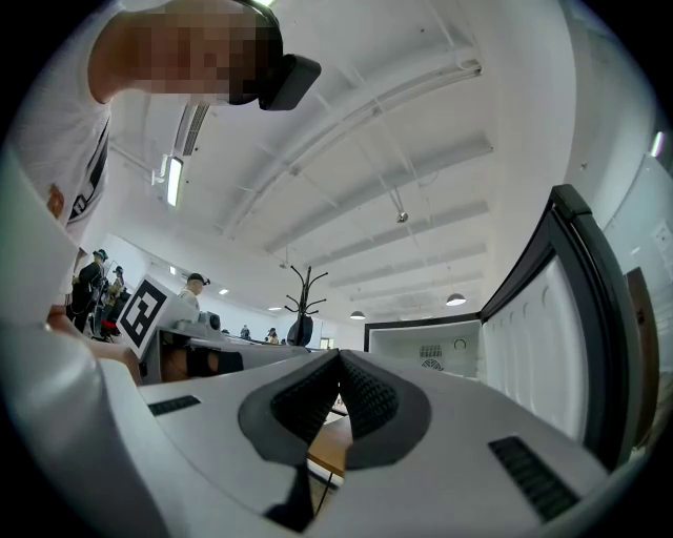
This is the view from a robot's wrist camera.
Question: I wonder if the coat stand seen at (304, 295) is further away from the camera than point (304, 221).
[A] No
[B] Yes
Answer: A

